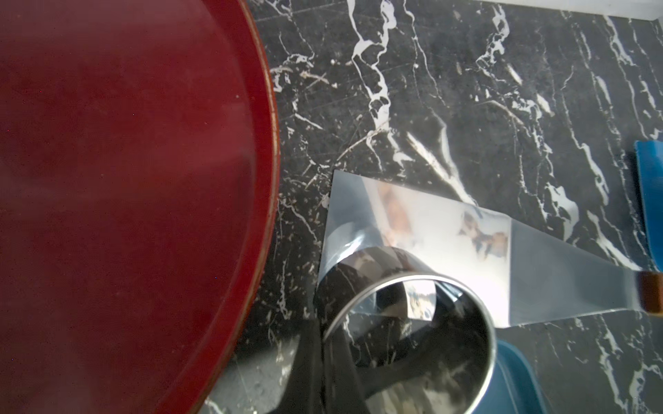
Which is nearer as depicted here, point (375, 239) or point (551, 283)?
point (375, 239)

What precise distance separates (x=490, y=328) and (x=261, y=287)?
4.36 inches

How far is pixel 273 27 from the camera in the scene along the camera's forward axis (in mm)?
135

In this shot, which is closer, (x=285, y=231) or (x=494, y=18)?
(x=285, y=231)

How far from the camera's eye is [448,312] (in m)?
0.128

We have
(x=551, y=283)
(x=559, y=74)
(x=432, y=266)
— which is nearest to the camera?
(x=432, y=266)

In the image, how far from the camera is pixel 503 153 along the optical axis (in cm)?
17.1

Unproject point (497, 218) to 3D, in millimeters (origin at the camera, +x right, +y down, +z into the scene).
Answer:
(122, 11, 162)

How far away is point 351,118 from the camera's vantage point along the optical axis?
14.2 cm

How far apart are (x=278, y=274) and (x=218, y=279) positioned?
2.8 centimetres

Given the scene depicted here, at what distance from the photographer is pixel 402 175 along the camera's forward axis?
0.479ft

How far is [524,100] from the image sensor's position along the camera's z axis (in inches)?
7.27

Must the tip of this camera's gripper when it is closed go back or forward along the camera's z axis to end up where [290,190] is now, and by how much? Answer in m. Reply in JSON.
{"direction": "forward", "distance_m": 0.031}

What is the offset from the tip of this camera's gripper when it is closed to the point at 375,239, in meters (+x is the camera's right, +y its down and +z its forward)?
(0.030, -0.030, 0.040)

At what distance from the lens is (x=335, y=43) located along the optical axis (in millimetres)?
145

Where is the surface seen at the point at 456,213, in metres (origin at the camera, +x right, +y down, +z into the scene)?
(0.088, 0.007, 0.153)

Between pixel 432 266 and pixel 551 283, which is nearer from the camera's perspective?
pixel 432 266

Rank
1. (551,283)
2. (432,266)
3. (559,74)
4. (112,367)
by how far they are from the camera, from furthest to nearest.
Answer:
1. (559,74)
2. (551,283)
3. (432,266)
4. (112,367)

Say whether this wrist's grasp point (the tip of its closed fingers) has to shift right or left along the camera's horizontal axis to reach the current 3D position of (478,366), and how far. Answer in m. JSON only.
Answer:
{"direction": "right", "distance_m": 0.072}

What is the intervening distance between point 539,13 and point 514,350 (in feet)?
0.851

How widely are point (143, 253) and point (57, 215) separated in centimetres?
3.6

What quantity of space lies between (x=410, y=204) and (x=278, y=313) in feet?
0.317

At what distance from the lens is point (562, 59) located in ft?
0.671

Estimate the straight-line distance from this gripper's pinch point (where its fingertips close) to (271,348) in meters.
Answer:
0.037

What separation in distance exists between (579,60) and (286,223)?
0.298 meters

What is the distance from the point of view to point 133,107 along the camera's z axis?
109 mm

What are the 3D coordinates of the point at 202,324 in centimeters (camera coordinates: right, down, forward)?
(-5.5, 5.2, 10.5)
